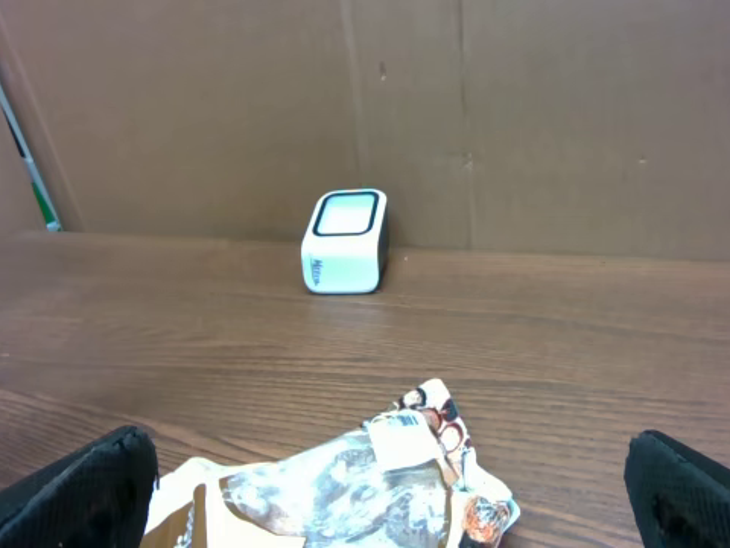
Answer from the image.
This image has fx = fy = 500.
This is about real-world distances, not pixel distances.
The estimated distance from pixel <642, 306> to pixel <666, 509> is 443 millimetres.
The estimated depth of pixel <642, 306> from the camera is 463 millimetres.
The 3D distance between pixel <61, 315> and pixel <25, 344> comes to 61 millimetres.
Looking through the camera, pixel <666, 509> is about 79 millimetres away.
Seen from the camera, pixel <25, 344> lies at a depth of 561 millimetres.
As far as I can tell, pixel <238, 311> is 566 millimetres from the camera.
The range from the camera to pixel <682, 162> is 498 millimetres.
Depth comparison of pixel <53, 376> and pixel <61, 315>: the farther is pixel <61, 315>.
